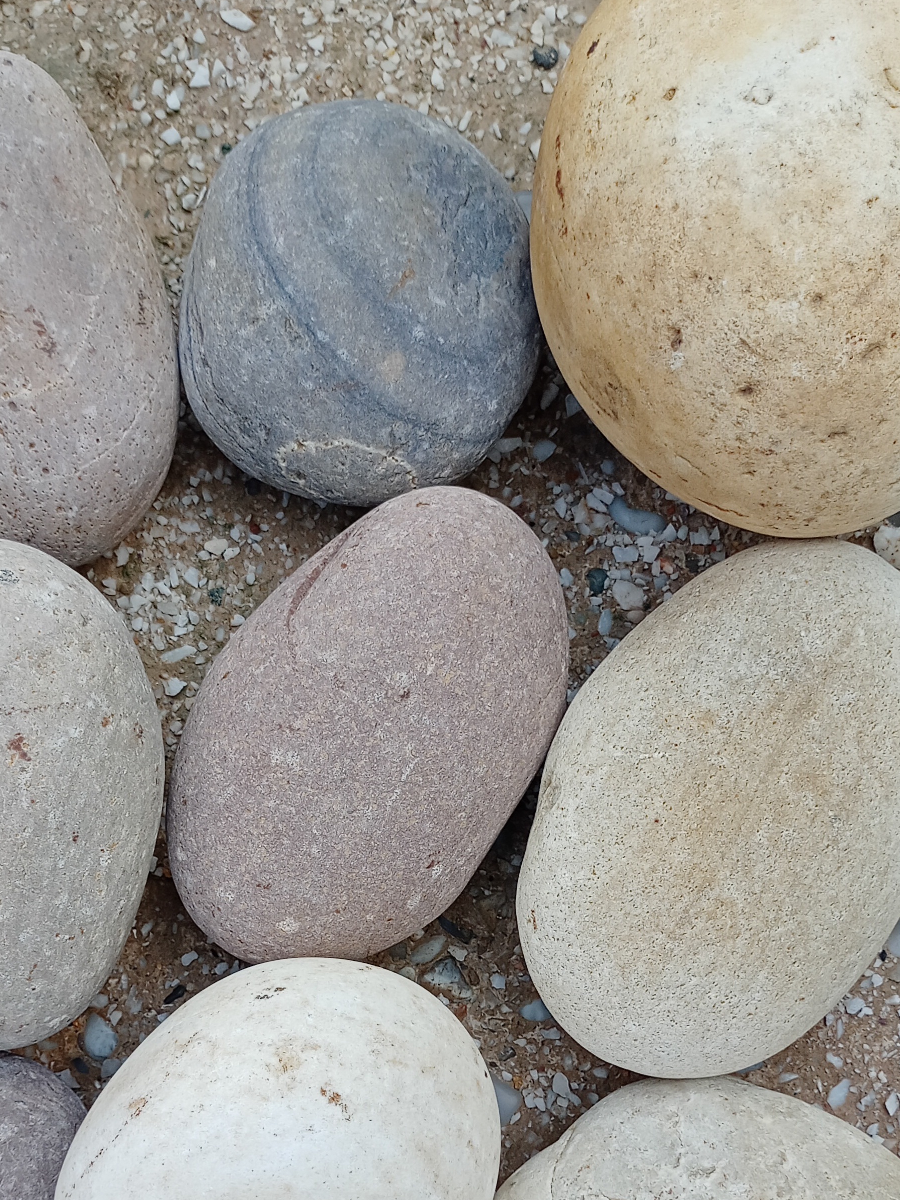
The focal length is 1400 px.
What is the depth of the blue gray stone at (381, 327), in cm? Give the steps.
Opposite edges: (358, 101), (361, 506)
True size: about 11.0 cm
Apparent size = sqrt((361 - 358)^2 + (506 - 101)^2) = 405 px
Depth = focal length * true size / apparent size = 1400 * 11.0 / 405 = 38.0 cm
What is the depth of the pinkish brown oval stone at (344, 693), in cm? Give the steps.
Opposite edges: (504, 506), (224, 949)
True size: about 14.1 cm
Apparent size = sqrt((504 - 224)^2 + (949 - 506)^2) = 524 px
Depth = focal length * true size / apparent size = 1400 * 14.1 / 524 = 37.7 cm
